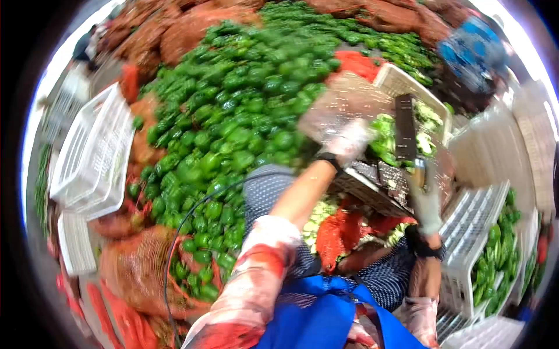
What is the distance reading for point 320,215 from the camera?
27.71 inches

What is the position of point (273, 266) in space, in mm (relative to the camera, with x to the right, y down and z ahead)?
(-28, 110, 209)

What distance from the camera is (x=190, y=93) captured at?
0.63 metres

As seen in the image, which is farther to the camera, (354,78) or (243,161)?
(243,161)

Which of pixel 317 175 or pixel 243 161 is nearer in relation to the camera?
pixel 317 175

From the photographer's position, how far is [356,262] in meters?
0.64

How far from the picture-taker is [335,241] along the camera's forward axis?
659mm

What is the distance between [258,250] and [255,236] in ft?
0.13

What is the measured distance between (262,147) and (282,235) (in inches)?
20.64

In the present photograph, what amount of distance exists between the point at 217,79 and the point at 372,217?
35.49 inches

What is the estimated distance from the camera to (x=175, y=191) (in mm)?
646

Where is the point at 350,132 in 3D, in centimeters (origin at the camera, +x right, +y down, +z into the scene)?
(11.6, -10.0, 35.6)

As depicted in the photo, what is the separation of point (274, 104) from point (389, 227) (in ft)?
2.53

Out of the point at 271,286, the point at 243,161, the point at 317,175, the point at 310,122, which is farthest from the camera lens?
the point at 243,161

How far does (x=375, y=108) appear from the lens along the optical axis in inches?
18.91

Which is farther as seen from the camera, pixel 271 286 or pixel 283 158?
pixel 283 158

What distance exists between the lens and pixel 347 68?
0.66 metres

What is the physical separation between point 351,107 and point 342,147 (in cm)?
21.8

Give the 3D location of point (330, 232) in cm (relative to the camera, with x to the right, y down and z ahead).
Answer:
(13.7, 20.1, 66.1)

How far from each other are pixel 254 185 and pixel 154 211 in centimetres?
69.3

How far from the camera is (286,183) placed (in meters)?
0.33

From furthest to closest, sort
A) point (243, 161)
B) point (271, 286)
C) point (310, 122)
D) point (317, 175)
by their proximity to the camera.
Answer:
point (243, 161), point (310, 122), point (317, 175), point (271, 286)

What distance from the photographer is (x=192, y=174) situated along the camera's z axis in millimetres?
606
